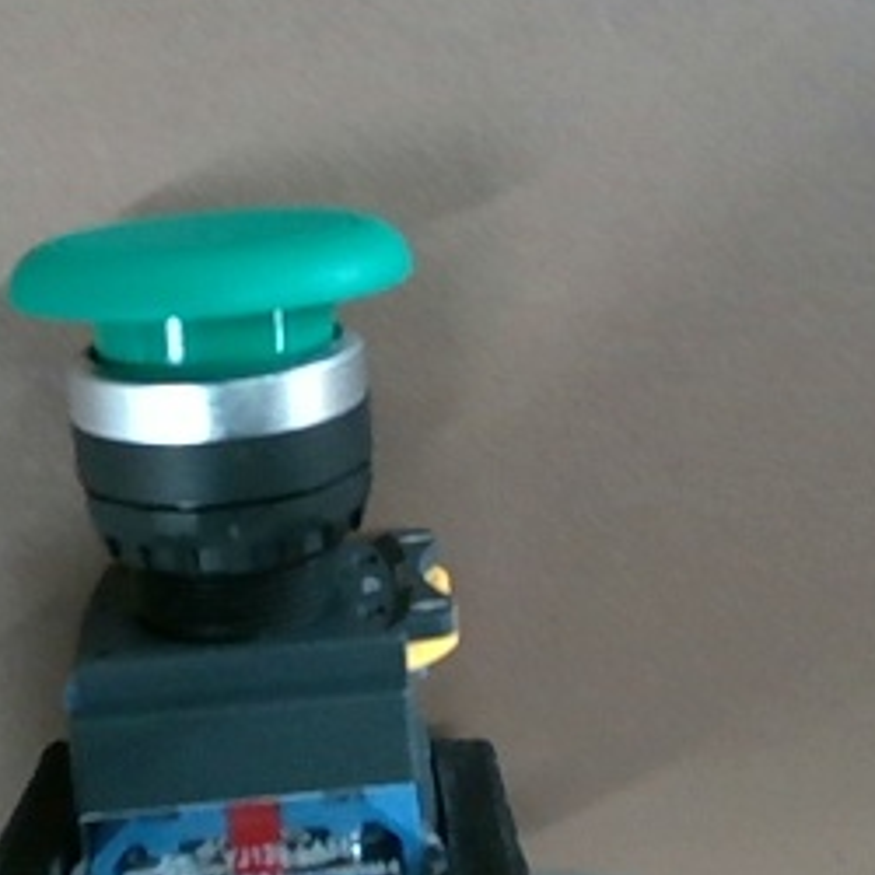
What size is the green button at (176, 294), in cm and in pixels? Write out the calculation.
Physical size ≈ 3.5 cm
Edges: (8, 294), (376, 294)
Size in the image = 376 - 8 = 368 px
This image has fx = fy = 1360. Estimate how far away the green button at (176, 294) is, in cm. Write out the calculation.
Distance = focal length · physical size / size in the image = 1360 · 3.5 / 368 = 12.9 cm
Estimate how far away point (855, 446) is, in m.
0.16
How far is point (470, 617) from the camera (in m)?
0.16
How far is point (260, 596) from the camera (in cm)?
13.0
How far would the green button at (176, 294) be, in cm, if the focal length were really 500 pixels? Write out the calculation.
Distance = focal length · physical size / size in the image = 500 · 3.5 / 368 = 4.8 cm
